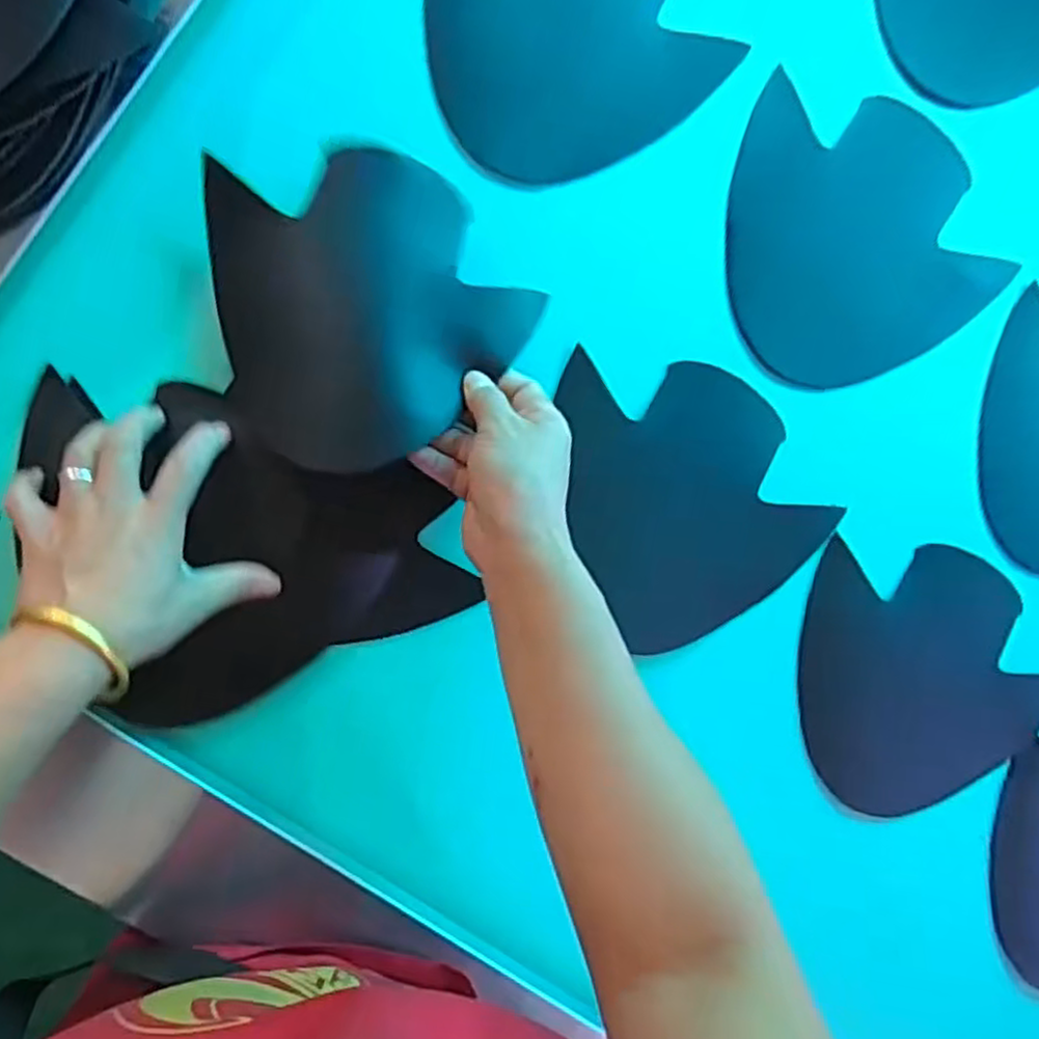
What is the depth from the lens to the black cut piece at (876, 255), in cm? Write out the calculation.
Opposite edges: (782, 69), (782, 381)
True size across the line of sight ≈ 21.0 cm
Size in the image = 381 - 69 = 312 px
Focal length ≈ 740 px
Distance from the camera = focal length · true size / size in the image = 740 · 21.0 / 312 = 49.8 cm
